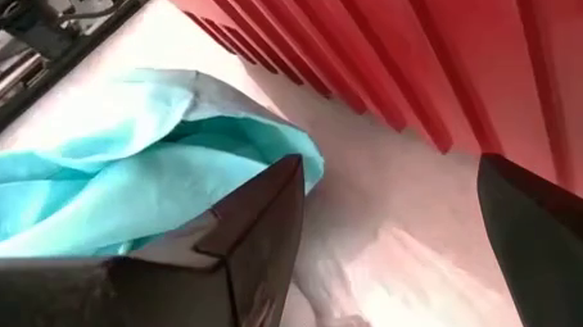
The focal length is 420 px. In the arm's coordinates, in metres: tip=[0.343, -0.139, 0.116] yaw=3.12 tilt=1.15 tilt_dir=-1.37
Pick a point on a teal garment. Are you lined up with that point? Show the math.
Teal garment: pixel (104, 166)
Where the gripper would land if lowered straight down: (486, 302)
Gap right in the image ≈ -0.141 m
Gap up in the image ≈ 0.047 m
Image right, in the arm's axes = (cos(yaw), sin(yaw)) = (cos(3.12), sin(3.12)) = (-1.000, 0.022)
Image up, in the arm's axes = (-sin(yaw), cos(yaw)) = (-0.022, -1.000)
Move = gap right × image right + gap up × image up = -0.141 × (-1.000, 0.022) + 0.047 × (-0.022, -1.000) = (0.140, -0.050) m
New position = tip + move = (0.343, -0.139) + (0.140, -0.050) = (0.483, -0.189) m
Distance to move = √(0.140² + (-0.050)²) = 0.149 m
Lined up (within 0.02 m)? 0.149 ≥ 0.02, so no
